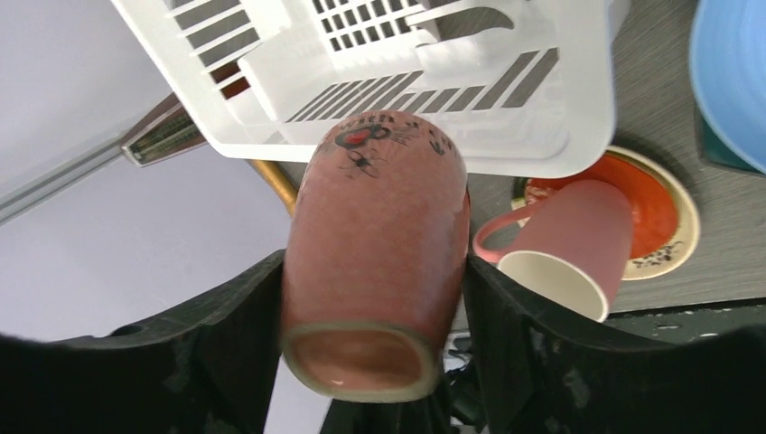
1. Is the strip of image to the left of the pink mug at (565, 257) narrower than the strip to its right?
no
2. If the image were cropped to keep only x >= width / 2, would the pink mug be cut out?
no
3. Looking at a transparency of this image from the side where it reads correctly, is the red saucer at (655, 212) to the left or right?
right
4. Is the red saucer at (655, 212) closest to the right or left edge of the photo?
right
